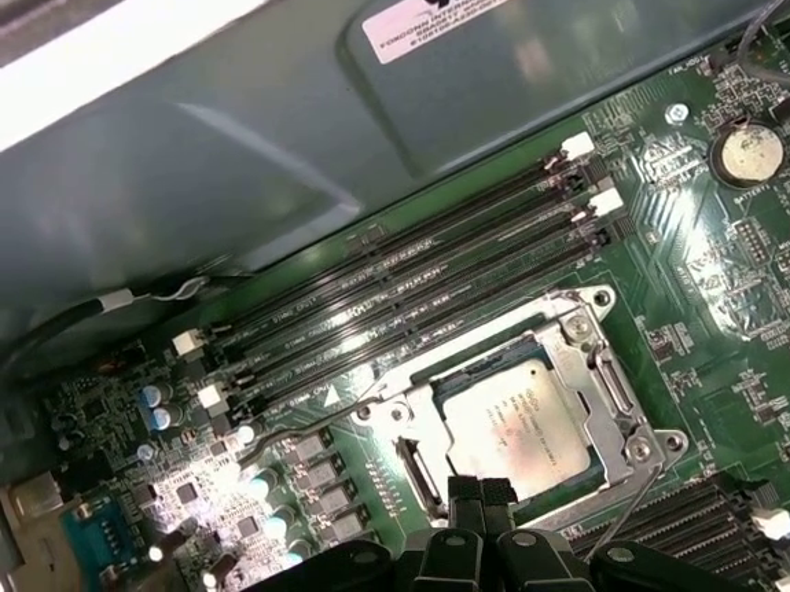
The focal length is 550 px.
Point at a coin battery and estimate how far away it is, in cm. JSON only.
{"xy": [749, 153], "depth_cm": 18.1}
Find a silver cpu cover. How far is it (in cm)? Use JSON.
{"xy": [579, 341], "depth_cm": 18.5}
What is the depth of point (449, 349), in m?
0.193
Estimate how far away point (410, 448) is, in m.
0.194
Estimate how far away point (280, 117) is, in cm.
9.7
